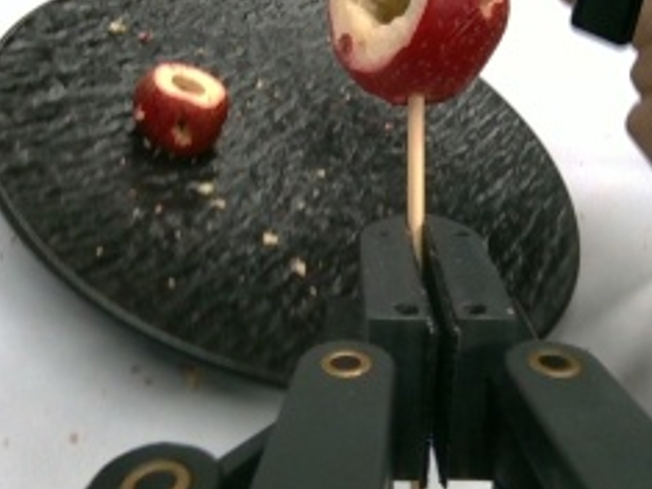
Q1. Which one is more in the foreground, the black round plate at pixel 81,245 or the surface at 559,418?
A1. The surface at 559,418.

Q2. Find the distance between the surface at 403,187 and the camera.
A2. About 9.0 inches.

Q3. Quick one: depth of the surface at 445,298?
A3. About 3.2 inches.

